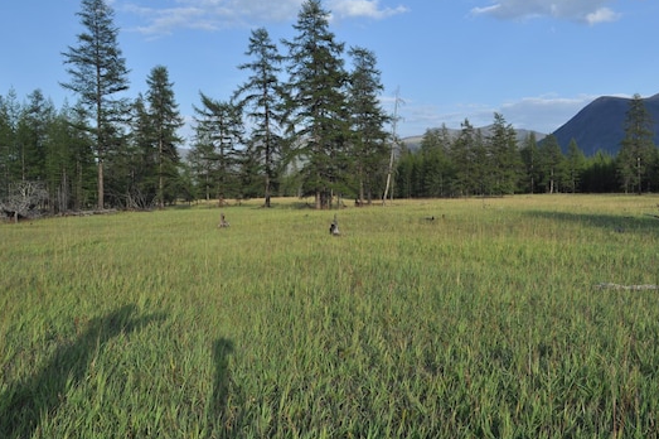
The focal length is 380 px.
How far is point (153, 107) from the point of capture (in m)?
35.7

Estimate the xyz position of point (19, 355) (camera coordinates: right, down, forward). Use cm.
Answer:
(-267, 116, 326)

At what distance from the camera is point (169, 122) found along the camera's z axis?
36.8 m

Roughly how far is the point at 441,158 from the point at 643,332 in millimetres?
65197

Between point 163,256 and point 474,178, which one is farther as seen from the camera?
point 474,178

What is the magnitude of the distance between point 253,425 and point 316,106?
87.6 ft

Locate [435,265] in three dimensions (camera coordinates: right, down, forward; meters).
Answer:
(1.99, 0.86, 7.20)

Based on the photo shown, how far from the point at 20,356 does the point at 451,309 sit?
4301 millimetres

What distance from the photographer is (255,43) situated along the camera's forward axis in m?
32.2

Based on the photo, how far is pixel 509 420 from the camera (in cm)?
230

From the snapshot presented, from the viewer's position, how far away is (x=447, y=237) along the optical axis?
10.6m

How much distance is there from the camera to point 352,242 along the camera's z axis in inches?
404

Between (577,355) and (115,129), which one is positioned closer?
(577,355)

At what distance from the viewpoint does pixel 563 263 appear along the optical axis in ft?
24.3

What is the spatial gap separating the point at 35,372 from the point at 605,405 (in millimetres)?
4068

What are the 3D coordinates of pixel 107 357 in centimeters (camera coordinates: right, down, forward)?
(-186, 115, 319)

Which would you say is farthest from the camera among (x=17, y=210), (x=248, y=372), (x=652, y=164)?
(x=652, y=164)

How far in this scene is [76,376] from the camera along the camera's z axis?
9.41 ft

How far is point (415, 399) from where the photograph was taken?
2.56m

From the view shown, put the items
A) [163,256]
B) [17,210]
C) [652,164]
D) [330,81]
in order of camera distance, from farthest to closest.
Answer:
[652,164] → [330,81] → [17,210] → [163,256]

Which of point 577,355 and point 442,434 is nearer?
point 442,434

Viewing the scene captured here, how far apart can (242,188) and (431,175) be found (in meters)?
37.9

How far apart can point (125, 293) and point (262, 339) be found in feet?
9.60
